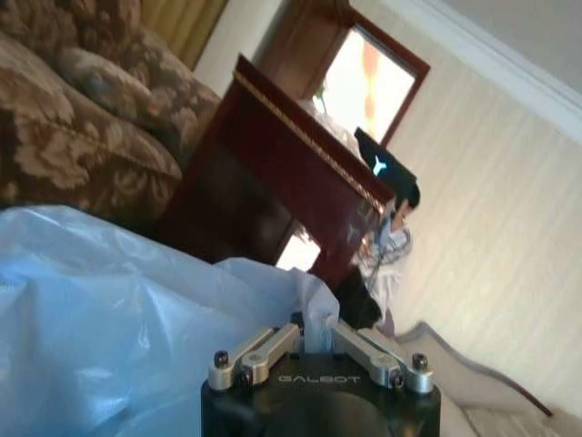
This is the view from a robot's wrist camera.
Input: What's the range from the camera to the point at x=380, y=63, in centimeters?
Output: Around 286.3 centimeters.
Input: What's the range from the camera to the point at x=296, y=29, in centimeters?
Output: Around 243.8 centimeters.
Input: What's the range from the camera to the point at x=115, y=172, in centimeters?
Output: Around 92.5 centimeters.
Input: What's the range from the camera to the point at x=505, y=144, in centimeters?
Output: Around 251.2 centimeters.
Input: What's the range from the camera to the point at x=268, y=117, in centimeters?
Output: Around 74.4 centimeters.
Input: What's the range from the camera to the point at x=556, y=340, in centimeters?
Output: Around 232.7 centimeters.
